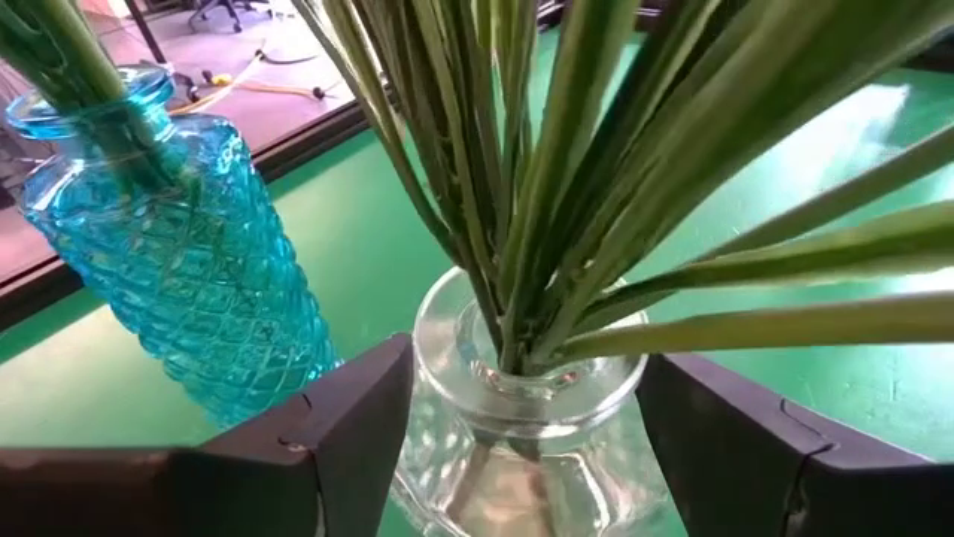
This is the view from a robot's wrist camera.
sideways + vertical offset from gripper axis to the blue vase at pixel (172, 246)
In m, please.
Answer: left 0.089 m and up 0.020 m
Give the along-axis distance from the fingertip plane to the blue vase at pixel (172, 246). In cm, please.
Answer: 2.0 cm
